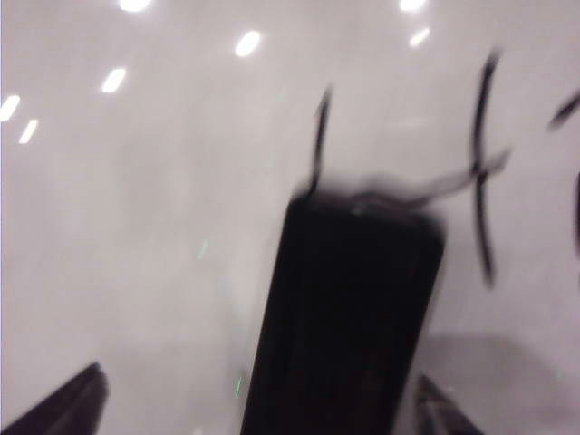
Can you see whether the spot at (x=487, y=216) or the spot at (x=120, y=213) is farther from the camera? Tell me briefly.
Farther: the spot at (x=120, y=213)
How far away does the spot at (x=24, y=372) sit from the point where this was shot? Answer in a sentence.
Its depth is about 224 mm.
depth check: the spot at (x=480, y=62) vs the spot at (x=265, y=276), which is farther
Answer in a sentence.
The spot at (x=265, y=276) is more distant.
Quick one: depth of the spot at (x=377, y=194)? Tell me briefly.
146 mm or so.
